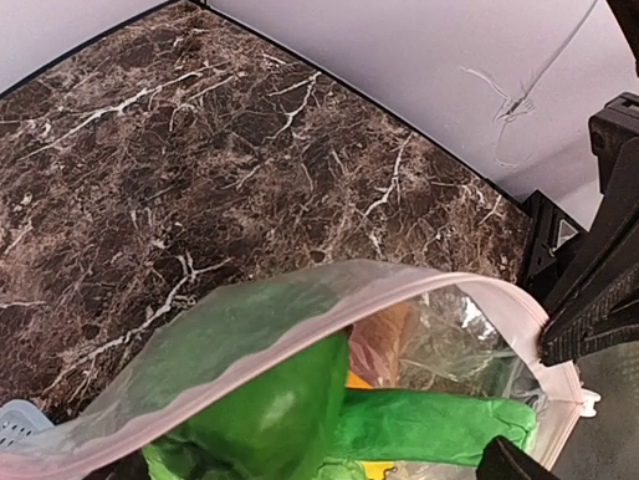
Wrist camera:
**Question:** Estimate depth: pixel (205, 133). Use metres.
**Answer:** Close to 0.506 metres.

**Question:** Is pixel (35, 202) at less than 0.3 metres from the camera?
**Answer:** no

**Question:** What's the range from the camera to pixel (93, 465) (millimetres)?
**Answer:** About 71 millimetres.

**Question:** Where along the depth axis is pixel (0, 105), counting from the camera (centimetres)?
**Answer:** Roughly 43.2 centimetres.

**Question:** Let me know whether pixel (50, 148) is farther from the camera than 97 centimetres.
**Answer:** no

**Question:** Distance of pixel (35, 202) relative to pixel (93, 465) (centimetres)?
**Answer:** approx 42.1 centimetres

